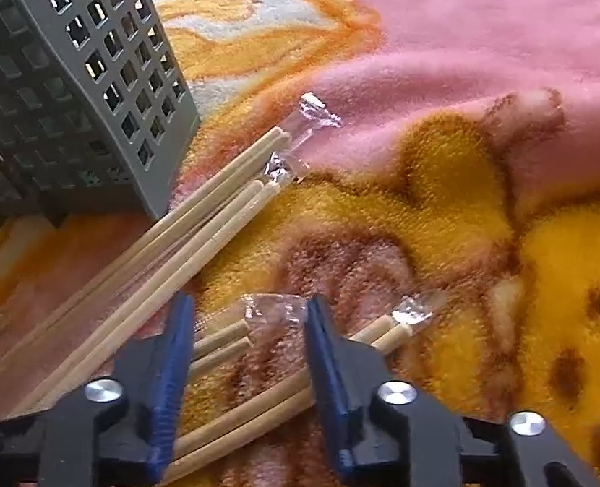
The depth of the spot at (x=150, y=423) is 7.4 cm.
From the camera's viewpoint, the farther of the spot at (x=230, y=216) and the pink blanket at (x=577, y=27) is the pink blanket at (x=577, y=27).
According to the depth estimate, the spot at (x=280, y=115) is 18.9 cm from the camera.
